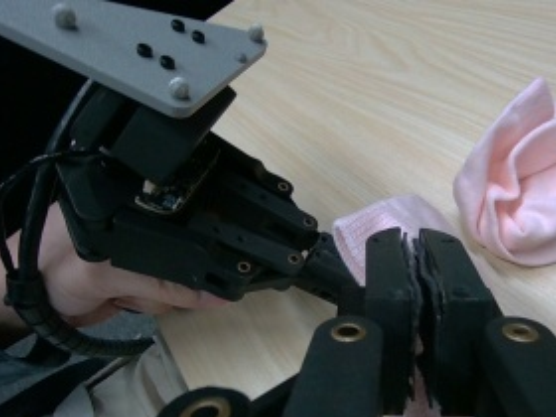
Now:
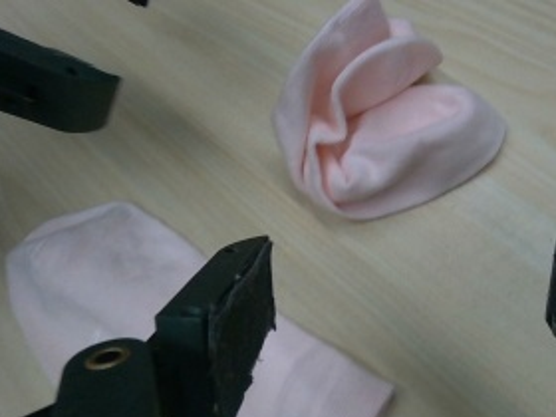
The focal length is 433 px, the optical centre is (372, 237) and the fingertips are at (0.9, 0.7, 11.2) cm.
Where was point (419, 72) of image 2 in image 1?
out of view
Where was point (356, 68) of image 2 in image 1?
[530, 140]
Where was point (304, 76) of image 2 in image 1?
[488, 147]
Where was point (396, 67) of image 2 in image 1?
out of view
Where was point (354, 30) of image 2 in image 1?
[527, 112]
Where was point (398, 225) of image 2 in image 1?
out of view
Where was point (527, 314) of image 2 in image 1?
out of view
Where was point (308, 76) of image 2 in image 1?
[490, 147]
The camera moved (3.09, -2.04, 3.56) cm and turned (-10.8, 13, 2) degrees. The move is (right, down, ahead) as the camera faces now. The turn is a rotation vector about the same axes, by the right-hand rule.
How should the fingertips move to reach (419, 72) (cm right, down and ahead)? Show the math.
Match in image 1: out of view, so can't triangulate
Depth ≈ 17.9 cm
Right of the camera = (x - centre x) * depth / focal length = (419 - 372) * 17.9 / 433 = 1.9 cm
Down from the camera = (y - centre y) * depth / focal length = (72 - 237) * 17.9 / 433 = -6.8 cm
Offset = (right, down, depth) - fingertips = (1.9, -6.8, 17.9) - (0.9, 0.7, 11.2) = (1.0, -7.5, 6.7) cm
Would the fingertips close on that exact spot? no
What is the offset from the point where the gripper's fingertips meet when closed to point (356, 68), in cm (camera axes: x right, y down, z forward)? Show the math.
Match in image 1: (530, 140)
Lens distortion: small
With the camera's turn undone = (530, 140) rotated by (10.8, -13, -2) degrees = (427, 53)
Shift in x = 427 - 356 = 71 px
Pixels from centre = 427 - 372 = 55 px
Depth = (focal length * move right - pixels from centre * move ahead) / shift = (433 * 3.09 - 55 * 3.56) / 71 = (1337.97 - 195.8) / 71 = 1142.17 / 71 = 16.1 cm
Right of the camera = (x - centre x) * depth / focal length = (356 - 372) * 16.1 / 433 = -0.6 cm
Down from the camera = (y - centre y) * depth / focal length = (68 - 237) * 16.1 / 433 = -6.3 cm
Offset = (right, down, depth) - fingertips = (-0.6, -6.3, 16.1) - (0.9, 0.7, 11.2) = (-1.5, -7.0, 4.9) cm
Would the fingertips close on that exact spot? no
